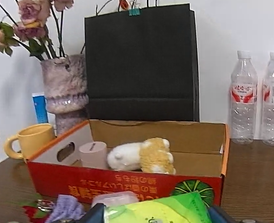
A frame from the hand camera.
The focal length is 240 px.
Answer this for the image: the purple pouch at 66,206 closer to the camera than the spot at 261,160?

Yes.

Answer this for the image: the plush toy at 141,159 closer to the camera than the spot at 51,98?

Yes.

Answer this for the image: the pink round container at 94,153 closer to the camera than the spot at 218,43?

Yes.

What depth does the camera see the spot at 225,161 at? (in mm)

313 mm.

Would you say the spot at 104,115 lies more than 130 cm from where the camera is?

No.

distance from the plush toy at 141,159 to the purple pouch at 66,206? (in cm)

16.7 cm.

